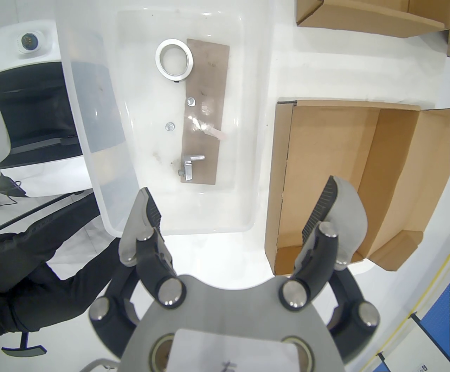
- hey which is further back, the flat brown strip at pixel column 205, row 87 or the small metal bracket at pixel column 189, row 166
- The small metal bracket.
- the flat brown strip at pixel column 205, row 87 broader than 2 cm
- Yes.
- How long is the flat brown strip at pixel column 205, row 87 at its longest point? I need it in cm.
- 21.5 cm.
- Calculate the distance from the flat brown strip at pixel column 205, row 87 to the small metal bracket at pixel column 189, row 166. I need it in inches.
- 4.9 in.
